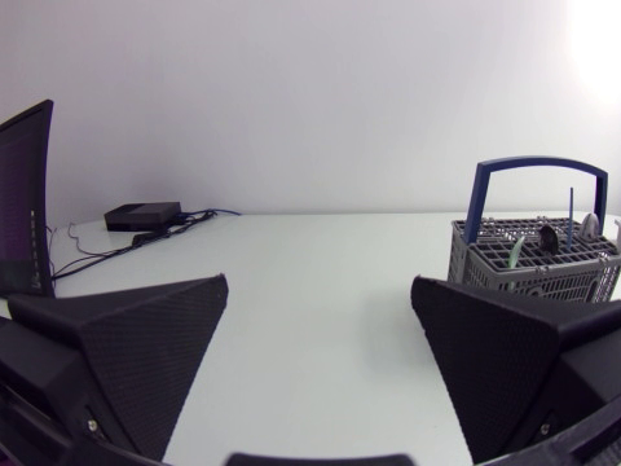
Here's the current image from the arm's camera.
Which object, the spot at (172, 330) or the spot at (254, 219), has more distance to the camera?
the spot at (254, 219)
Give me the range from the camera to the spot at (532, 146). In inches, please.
approximately 25.8 inches
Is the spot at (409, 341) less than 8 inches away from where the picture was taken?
no
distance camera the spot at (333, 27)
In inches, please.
approximately 24.7 inches
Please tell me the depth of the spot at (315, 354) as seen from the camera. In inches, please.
approximately 12.6 inches
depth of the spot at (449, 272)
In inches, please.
approximately 14.4 inches
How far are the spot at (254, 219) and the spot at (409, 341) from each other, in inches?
approximately 22.7 inches
